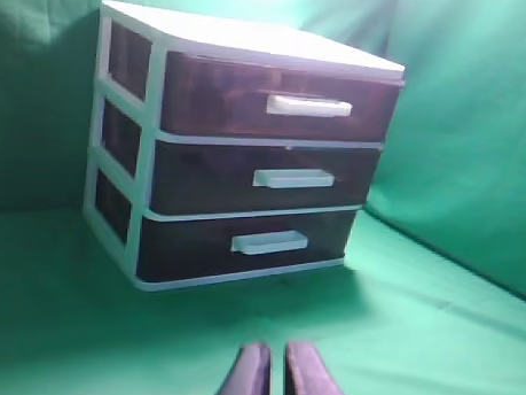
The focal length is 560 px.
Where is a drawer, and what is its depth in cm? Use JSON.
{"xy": [271, 98], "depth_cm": 64.0}
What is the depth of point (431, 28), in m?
0.934
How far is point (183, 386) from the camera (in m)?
0.539
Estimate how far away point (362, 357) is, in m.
0.642
